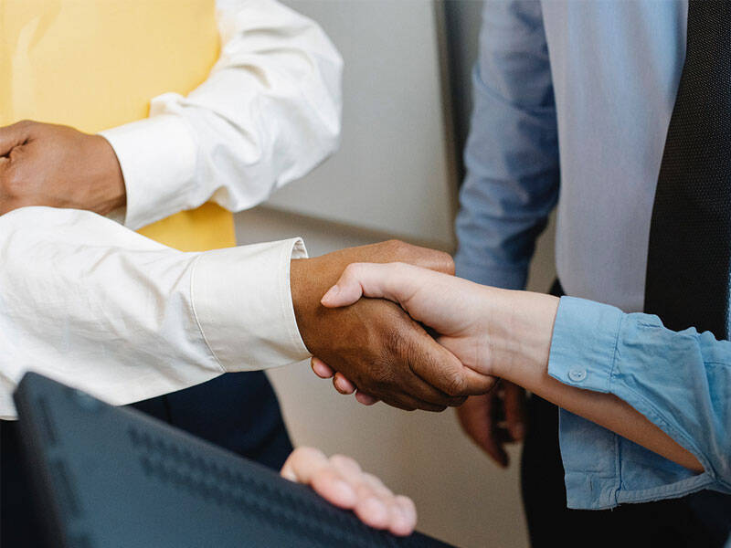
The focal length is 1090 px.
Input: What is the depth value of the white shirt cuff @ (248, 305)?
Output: 0.788 m
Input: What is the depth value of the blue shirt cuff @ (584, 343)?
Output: 0.766 m
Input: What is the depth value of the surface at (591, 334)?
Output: 0.762 m
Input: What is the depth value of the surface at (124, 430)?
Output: 0.505 m
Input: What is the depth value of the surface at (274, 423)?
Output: 1.040 m
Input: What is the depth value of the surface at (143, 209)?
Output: 0.897 m
